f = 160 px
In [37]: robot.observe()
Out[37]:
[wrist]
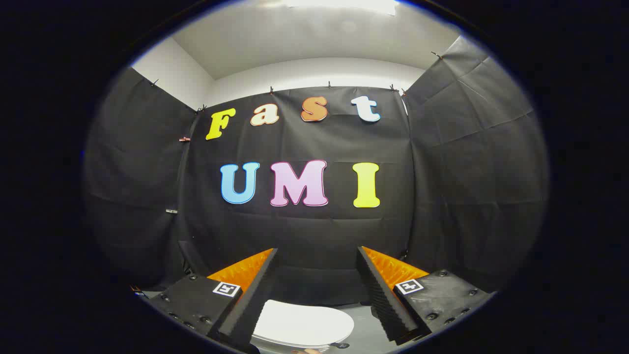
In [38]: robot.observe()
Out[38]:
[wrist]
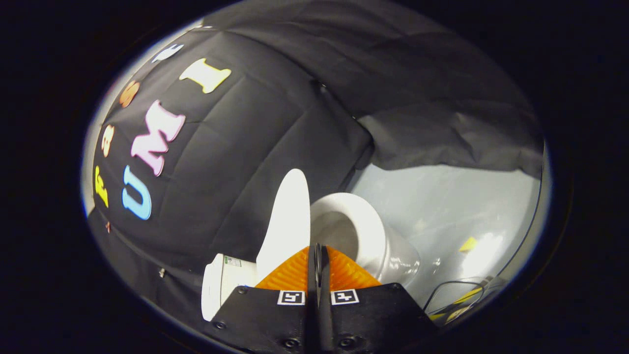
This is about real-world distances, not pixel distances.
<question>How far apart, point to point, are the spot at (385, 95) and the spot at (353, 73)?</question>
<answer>The straight-line distance between the spot at (385, 95) and the spot at (353, 73) is 161 mm.</answer>
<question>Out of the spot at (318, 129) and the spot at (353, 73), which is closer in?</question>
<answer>For the spot at (318, 129) versus the spot at (353, 73), closer to the camera is the spot at (353, 73).</answer>
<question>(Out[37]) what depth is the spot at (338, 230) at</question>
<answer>Along the camera's viewing axis, the spot at (338, 230) is 822 mm out.</answer>
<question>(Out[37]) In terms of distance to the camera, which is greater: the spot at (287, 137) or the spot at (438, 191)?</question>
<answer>Checking the spot at (287, 137) against the spot at (438, 191), the farther from the camera turns out to be the spot at (287, 137).</answer>
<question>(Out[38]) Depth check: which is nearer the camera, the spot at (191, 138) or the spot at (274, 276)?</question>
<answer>Between the spot at (191, 138) and the spot at (274, 276), the one closer to the camera is the spot at (274, 276).</answer>
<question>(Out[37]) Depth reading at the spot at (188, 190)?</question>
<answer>The spot at (188, 190) appears at a camera distance of 998 mm.</answer>
